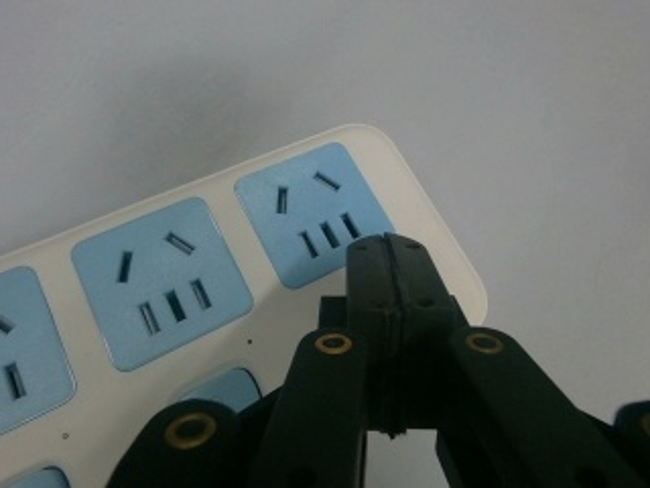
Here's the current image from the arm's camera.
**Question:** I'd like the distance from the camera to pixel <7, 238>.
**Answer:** approx. 137 mm

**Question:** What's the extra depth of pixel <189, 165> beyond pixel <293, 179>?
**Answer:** approx. 32 mm

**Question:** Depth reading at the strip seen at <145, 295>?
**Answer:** approx. 106 mm

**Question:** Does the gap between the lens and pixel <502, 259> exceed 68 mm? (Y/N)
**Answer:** Y

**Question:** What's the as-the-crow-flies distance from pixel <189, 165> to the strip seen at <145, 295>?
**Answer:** approx. 62 mm

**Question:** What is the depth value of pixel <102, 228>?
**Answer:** approx. 110 mm

